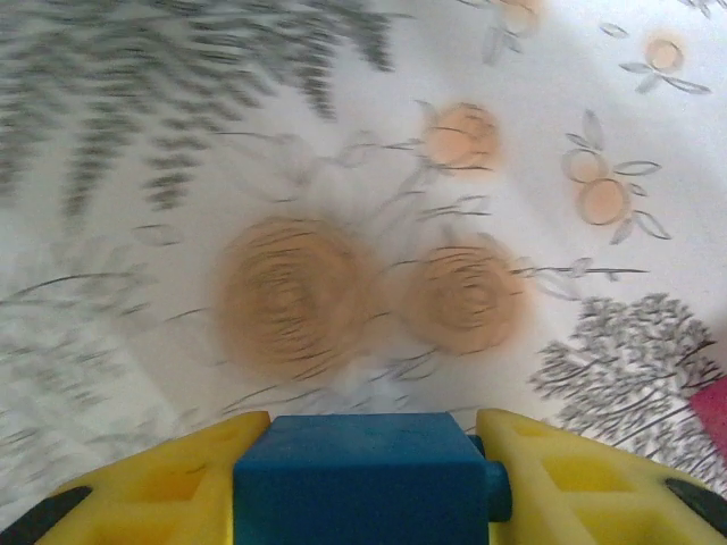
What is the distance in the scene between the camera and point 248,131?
10.9cm

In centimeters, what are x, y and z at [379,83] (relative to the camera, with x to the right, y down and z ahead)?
(0.3, -4.8, 11.1)

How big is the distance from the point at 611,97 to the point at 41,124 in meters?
0.143

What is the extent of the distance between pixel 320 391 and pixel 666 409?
0.083 meters

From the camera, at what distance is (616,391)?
10.5 cm

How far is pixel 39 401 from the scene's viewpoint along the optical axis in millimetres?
103

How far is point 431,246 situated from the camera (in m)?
0.108

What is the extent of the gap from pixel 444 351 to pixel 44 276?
97mm

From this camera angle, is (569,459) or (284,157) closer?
(569,459)

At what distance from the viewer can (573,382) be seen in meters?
0.105

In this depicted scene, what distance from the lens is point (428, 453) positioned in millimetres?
71

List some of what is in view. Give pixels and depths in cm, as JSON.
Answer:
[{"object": "flowered table", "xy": [342, 170], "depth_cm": 10.9}, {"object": "blue brick", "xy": [358, 483], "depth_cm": 6.6}]

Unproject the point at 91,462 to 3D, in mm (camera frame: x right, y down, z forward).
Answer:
(-64, 44, 102)

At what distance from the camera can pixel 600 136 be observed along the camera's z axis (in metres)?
0.111

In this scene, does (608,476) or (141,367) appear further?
(141,367)

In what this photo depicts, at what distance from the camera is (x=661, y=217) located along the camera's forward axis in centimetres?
10.9

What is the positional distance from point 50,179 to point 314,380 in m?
0.081
